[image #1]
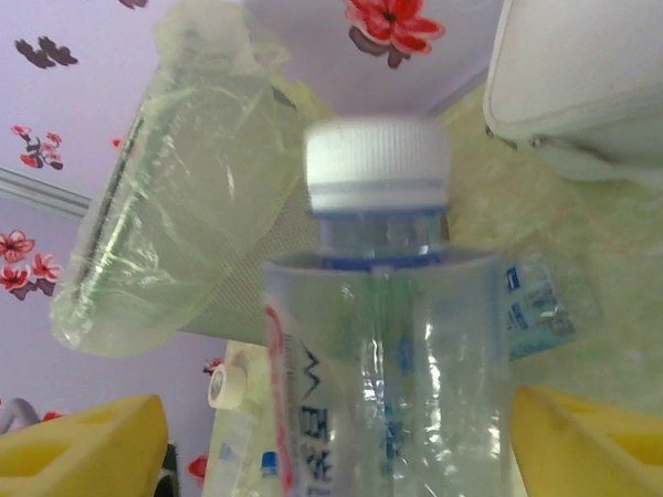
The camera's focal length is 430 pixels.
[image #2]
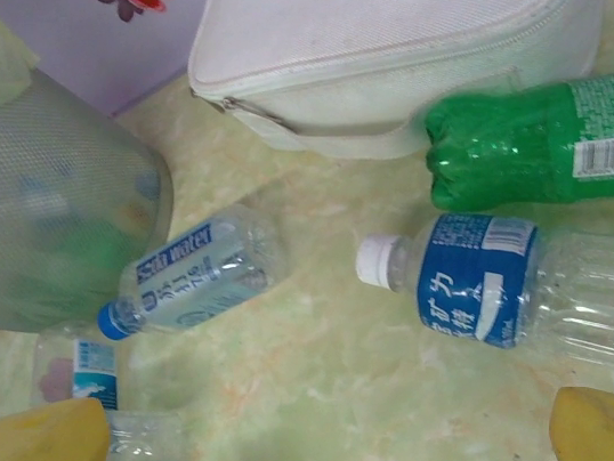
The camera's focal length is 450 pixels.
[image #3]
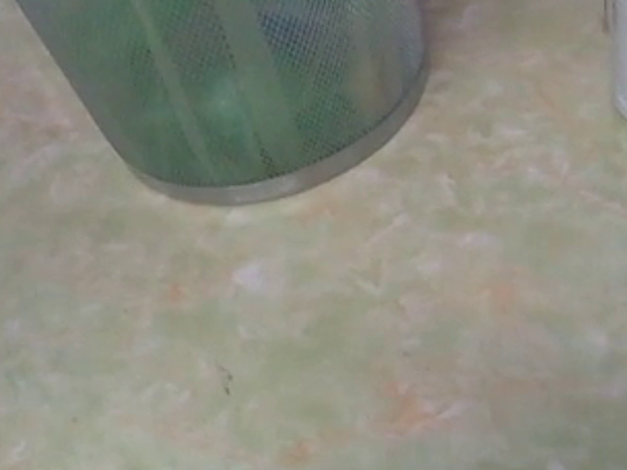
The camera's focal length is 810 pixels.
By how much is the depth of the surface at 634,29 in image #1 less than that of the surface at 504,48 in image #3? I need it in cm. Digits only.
27.0
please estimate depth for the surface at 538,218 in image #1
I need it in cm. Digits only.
34.8
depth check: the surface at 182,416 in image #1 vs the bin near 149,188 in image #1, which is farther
surface at 182,416 in image #1
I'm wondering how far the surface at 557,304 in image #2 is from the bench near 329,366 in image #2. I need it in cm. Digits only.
15.0
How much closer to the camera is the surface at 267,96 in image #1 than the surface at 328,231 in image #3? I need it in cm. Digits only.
17.4
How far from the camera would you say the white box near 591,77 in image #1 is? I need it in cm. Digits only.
23.8
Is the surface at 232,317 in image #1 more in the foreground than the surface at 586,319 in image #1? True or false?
false
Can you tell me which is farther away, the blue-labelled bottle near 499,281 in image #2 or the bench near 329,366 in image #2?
bench
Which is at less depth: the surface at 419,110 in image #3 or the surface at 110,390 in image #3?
surface at 110,390 in image #3
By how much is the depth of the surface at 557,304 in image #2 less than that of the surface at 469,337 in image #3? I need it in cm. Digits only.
18.7
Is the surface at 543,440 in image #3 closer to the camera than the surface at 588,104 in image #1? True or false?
false
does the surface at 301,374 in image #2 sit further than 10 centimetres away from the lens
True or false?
true
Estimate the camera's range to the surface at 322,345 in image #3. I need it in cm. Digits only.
39.1
